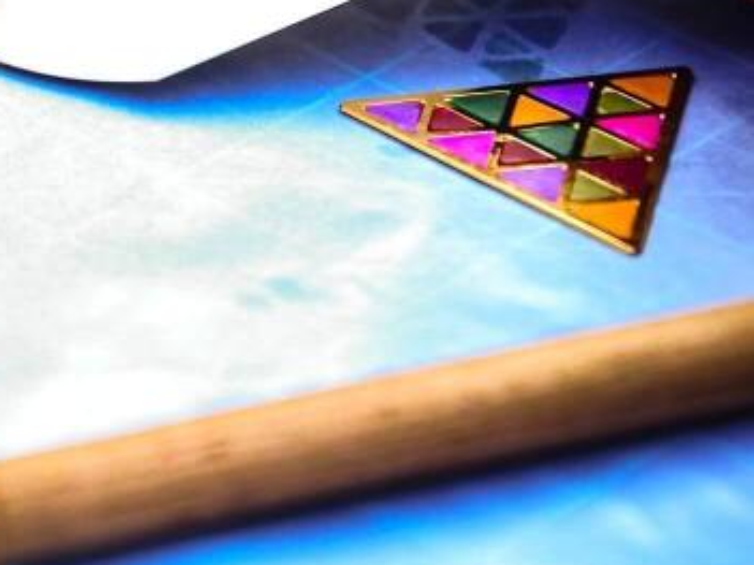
How much greater is the camera distance to the surface at (x=71, y=125) than to the surface at (x=370, y=471)? [centimeters]
Answer: 4.4 cm.
What's the z-distance of the gold triangle outline at (x=572, y=164) from the camera? [centimeters]
Answer: 33.5 cm.
Taking 72 cm as the threshold, is the surface at (x=179, y=224) beyond it from the camera? Write 1 for yes and 0 for no.
Answer: 0
Along the viewing direction, how far away is the surface at (x=563, y=473)? [centimeters]
Answer: 30.4 cm.
